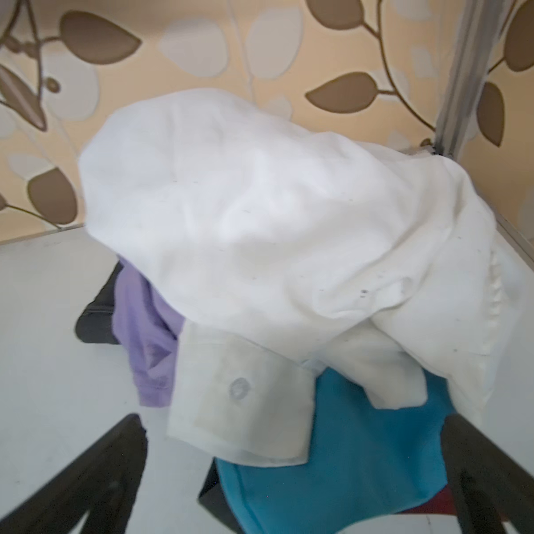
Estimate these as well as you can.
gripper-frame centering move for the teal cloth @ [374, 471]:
Right by 5.1 cm and down by 9.9 cm
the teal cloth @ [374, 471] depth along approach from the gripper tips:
4.4 cm
